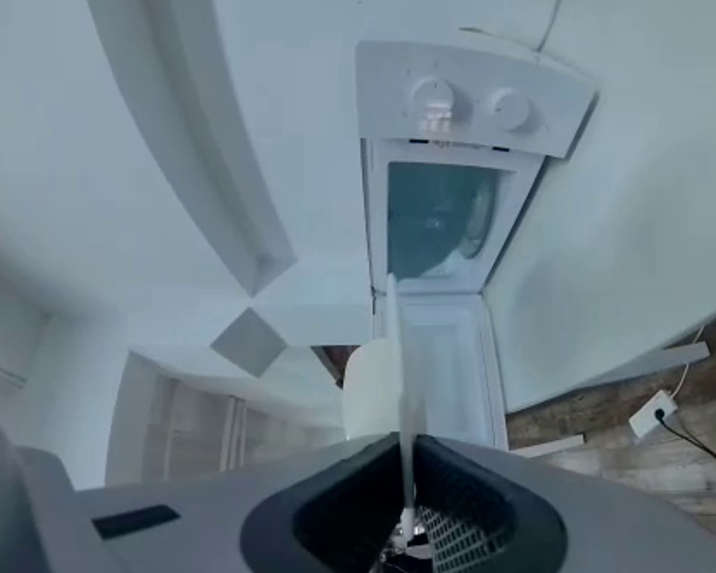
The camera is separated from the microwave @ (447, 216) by 25.3 in.
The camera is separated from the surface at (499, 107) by 7.9 in.
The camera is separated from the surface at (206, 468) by 94.8 in.
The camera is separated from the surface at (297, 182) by 28.5 in.
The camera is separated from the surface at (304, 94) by 20.6 in.
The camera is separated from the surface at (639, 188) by 5.7 in.
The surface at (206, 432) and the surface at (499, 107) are 136.3 in apart.
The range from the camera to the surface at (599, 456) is 29.0 in.
